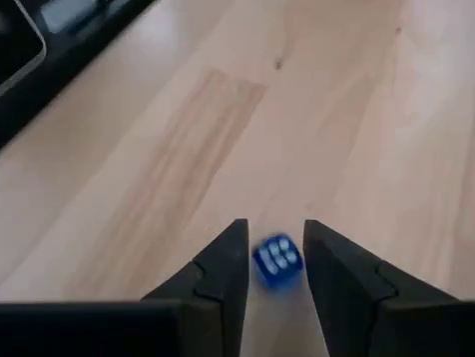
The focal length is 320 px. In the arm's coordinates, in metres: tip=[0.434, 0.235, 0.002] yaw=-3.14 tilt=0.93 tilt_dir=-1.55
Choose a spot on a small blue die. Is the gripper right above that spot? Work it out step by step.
Small blue die: pixel (277, 262)
Spot straight below the gripper: (281, 234)
Error right in the image ≈ -0.001 m
Error up in the image ≈ -0.009 m
Image right, in the arm's axes = (cos(yaw), sin(yaw)) = (cos(-3.14), sin(-3.14)) = (-1.000, -0.002)
Image up, in the arm's axes = (-sin(yaw), cos(yaw)) = (0.002, -1.000)
Move = error right × image right + error up × image up = -0.001 × (-1.000, -0.002) + (-0.009) × (0.002, -1.000) = (0.001, 0.009) m
New position = tip + move = (0.434, 0.235) + (0.001, 0.009) = (0.435, 0.244) m
Length of the move = √(0.001² + 0.009²) = 0.009 m
Lined up (within 0.02 m)? 0.009 < 0.02, so yes
